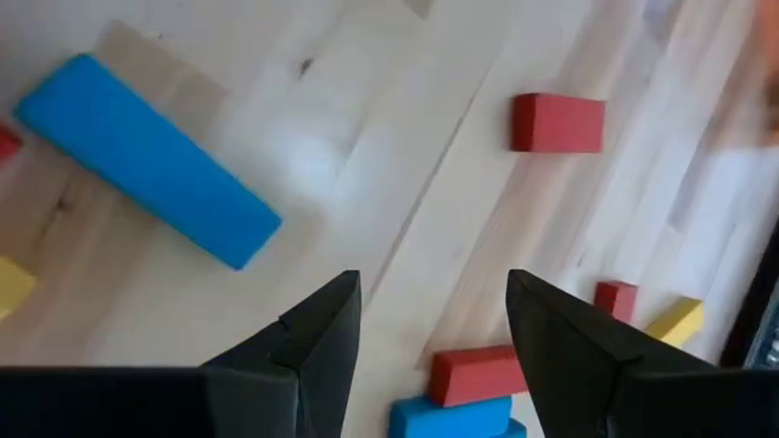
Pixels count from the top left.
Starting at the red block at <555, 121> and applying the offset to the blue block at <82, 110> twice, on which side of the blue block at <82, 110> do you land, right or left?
Left

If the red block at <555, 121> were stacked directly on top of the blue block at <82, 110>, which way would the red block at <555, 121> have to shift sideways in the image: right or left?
Left

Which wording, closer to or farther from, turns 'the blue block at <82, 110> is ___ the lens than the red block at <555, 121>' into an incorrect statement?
Farther from

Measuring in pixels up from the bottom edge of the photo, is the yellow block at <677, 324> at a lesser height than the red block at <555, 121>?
Yes

